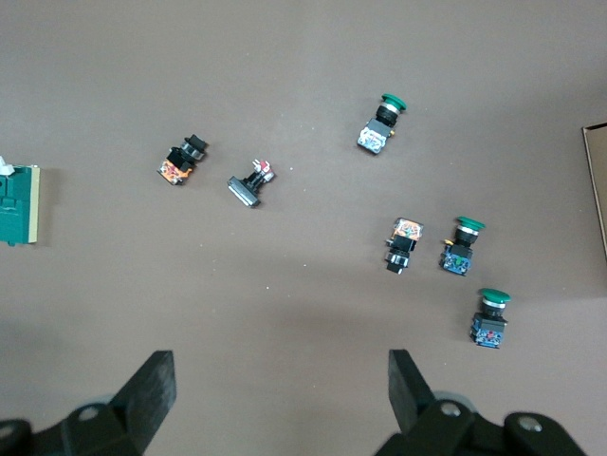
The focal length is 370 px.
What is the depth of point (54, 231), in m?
0.59
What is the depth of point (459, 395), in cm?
54.9
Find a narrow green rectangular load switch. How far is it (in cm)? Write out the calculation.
Location: (20, 180)
Edges: (19, 165), (19, 242)
Size in the image = 242 - 165 = 77 px
Physical size ≈ 11.8 cm
Distance from the camera = focal length * physical size / size in the image = 370 * 11.8 / 77 = 56.7 cm
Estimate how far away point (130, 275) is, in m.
0.58
